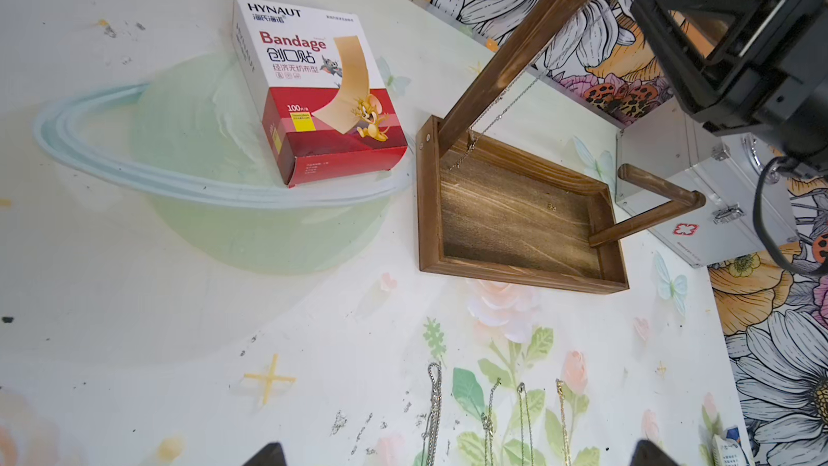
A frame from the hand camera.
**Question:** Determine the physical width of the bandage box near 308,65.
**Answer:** 0.111 m

